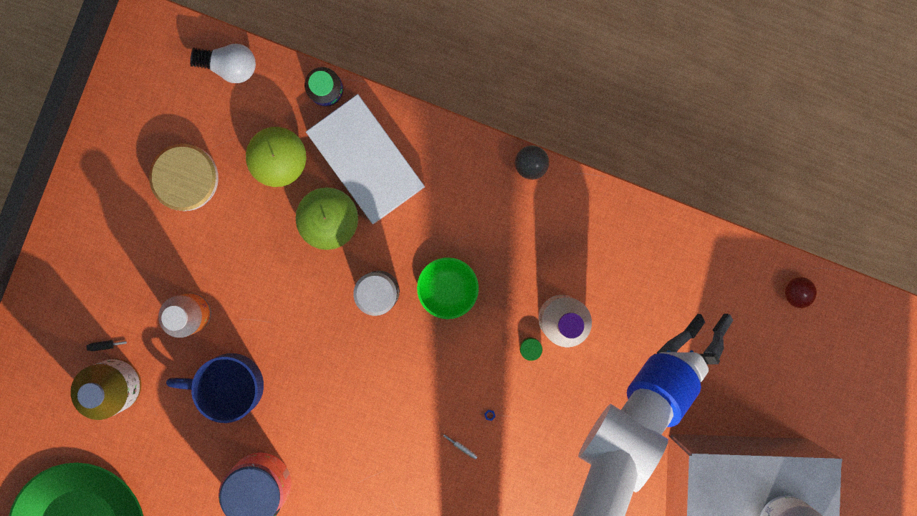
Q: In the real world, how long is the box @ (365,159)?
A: 0.14 meters.
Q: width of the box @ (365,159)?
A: 0.08 meters.
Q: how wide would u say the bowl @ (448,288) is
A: 0.08 meters.
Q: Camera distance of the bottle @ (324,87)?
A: 2.57 meters.
